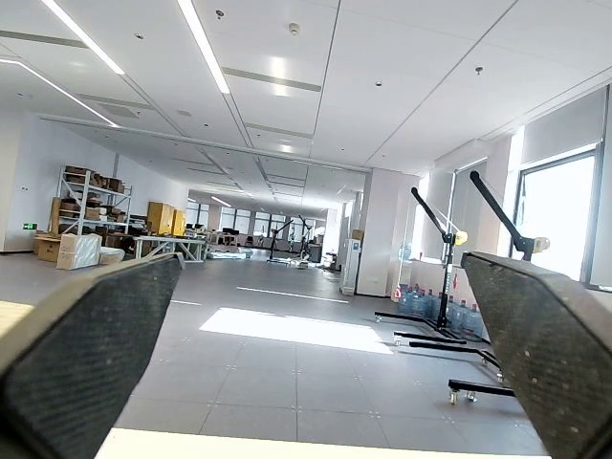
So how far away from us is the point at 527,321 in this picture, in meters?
0.068 m

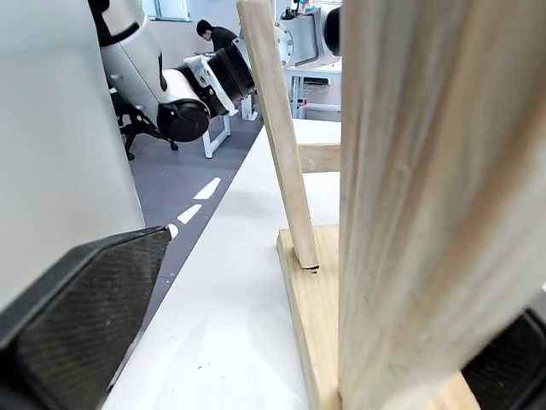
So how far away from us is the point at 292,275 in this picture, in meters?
0.246 m

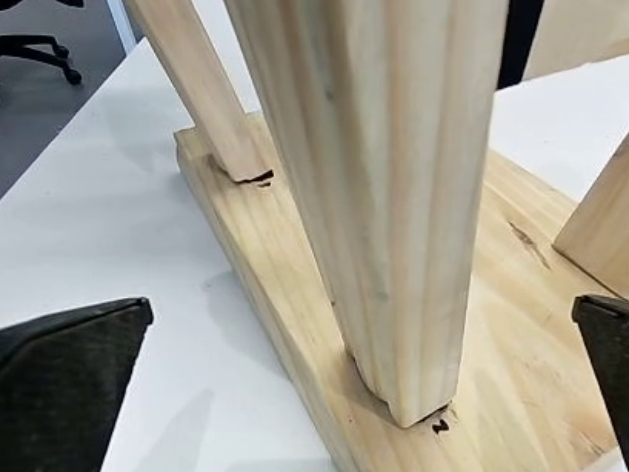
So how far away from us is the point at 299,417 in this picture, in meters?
0.154 m

